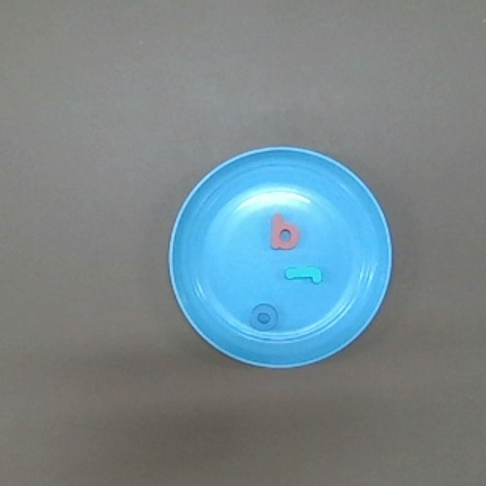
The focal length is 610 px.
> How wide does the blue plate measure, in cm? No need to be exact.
about 20 cm
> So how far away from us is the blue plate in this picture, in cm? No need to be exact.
about 56 cm
